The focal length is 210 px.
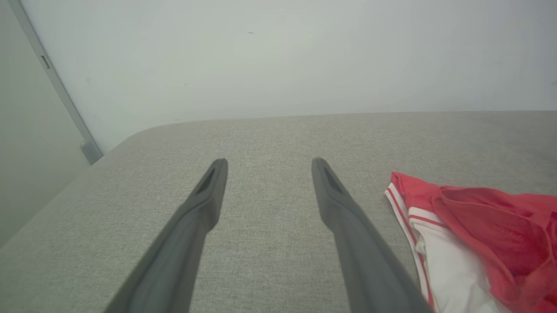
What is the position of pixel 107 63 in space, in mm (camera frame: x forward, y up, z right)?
(609, 256, -505)

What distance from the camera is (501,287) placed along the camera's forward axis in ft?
0.398

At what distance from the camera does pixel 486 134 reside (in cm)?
33.8

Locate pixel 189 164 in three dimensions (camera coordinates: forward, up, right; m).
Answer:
(0.330, -0.023, -0.139)

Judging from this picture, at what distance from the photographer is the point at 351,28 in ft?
1.694

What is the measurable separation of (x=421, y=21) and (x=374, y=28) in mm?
110

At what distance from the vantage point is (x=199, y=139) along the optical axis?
15.79 inches

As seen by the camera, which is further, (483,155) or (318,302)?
(483,155)

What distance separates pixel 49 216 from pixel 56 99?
23.46 inches

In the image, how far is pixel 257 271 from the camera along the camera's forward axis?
0.613ft

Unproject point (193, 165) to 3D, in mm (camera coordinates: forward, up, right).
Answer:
(324, -25, -130)

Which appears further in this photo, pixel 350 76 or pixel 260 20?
pixel 350 76

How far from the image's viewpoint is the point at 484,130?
1.150 ft

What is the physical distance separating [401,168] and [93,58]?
2.740ft

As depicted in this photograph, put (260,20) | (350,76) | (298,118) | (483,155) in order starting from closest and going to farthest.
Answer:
(483,155) < (298,118) < (260,20) < (350,76)

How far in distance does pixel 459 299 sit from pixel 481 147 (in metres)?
0.262

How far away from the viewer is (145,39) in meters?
0.566

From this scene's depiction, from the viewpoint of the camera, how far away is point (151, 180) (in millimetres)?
306

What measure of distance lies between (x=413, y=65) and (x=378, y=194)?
0.476 metres

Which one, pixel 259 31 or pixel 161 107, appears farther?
pixel 161 107

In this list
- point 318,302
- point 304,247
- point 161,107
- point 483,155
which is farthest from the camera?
point 161,107

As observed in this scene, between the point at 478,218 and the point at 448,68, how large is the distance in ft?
1.833

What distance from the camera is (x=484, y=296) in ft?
0.449
